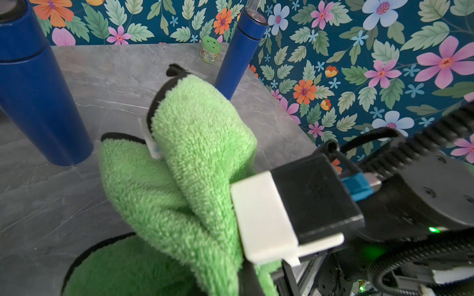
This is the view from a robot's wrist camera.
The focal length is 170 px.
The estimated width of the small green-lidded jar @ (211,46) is 5.9 centimeters.
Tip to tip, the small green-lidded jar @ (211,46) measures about 8.7 centimeters.
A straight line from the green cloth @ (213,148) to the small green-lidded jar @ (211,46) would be 57.5 centimeters long.
